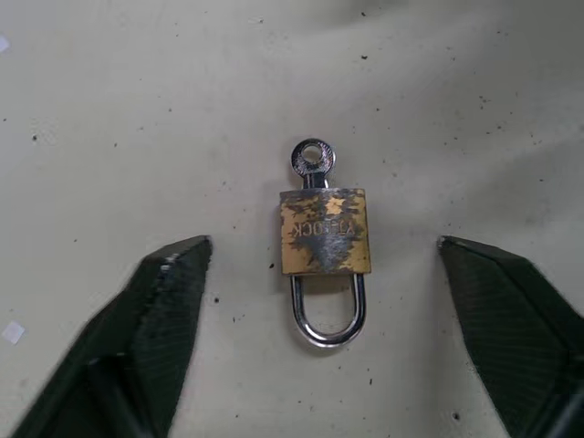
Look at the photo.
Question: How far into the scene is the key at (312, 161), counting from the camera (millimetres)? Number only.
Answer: 107

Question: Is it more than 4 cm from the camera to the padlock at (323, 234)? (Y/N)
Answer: Y

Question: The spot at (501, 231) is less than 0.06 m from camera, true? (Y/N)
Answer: N

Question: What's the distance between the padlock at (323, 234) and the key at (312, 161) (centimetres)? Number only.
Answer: 2.5

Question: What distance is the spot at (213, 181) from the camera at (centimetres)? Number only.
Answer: 10.9

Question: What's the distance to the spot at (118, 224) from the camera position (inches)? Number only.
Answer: 4.2

